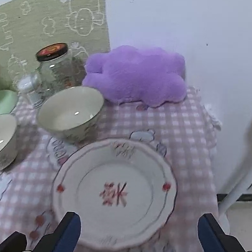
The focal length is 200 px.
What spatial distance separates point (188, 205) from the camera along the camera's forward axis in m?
0.261

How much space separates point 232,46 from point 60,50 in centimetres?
38.6

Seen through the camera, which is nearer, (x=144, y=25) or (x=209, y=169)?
(x=209, y=169)

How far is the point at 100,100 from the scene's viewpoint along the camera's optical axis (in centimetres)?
35.0

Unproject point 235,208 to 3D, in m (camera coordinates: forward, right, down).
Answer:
(0.918, 0.617, 0.442)

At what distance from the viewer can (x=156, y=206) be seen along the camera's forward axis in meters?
0.248

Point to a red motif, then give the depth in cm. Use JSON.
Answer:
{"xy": [114, 193], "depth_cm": 28.2}

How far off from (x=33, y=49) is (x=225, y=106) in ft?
1.846

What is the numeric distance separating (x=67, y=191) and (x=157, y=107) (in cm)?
25.8

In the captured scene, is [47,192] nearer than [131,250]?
No

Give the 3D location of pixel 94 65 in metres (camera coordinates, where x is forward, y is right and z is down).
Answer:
(0.446, -0.074, -0.143)

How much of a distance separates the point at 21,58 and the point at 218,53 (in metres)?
0.517

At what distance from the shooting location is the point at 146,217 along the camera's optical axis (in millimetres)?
246

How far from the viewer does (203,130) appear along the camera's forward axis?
14.57 inches

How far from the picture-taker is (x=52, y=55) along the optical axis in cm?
37.0

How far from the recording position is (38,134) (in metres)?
0.400

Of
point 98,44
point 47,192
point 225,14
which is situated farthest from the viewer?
point 98,44

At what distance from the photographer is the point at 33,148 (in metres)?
0.372
